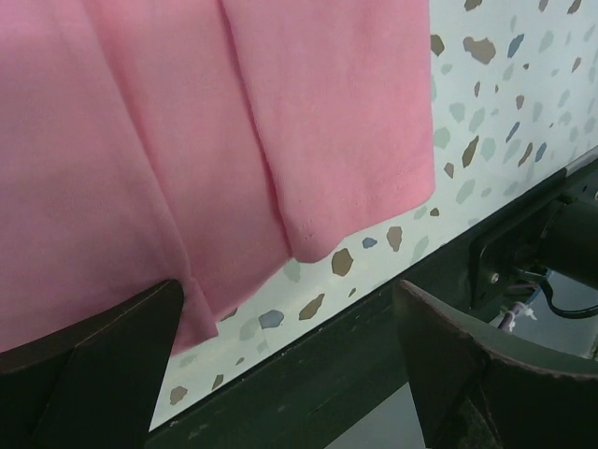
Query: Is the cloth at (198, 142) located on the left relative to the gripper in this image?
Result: yes
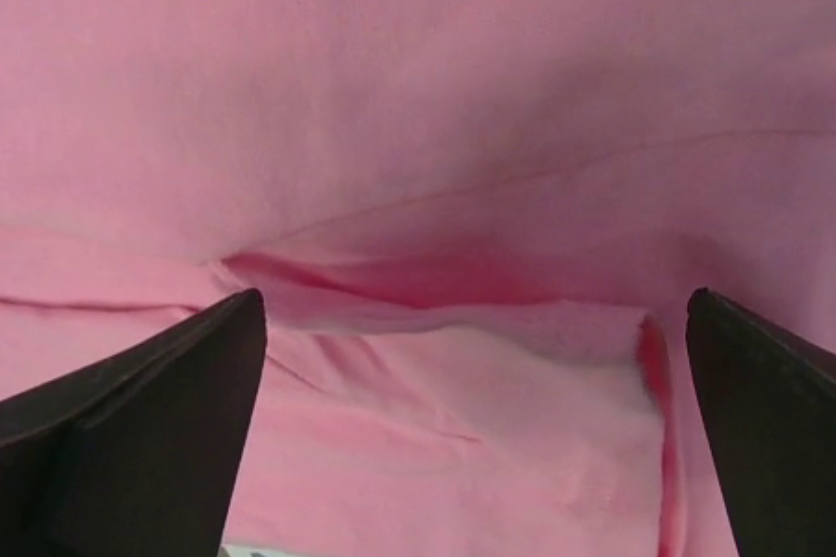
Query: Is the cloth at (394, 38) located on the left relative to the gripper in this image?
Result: yes
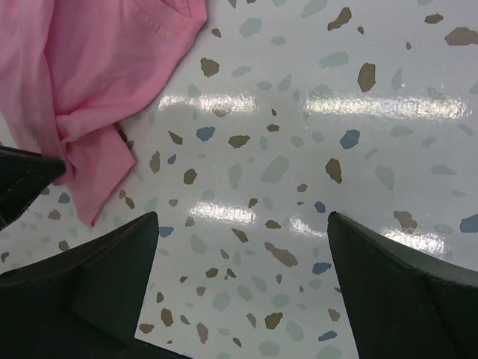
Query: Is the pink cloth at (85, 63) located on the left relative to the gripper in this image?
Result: yes
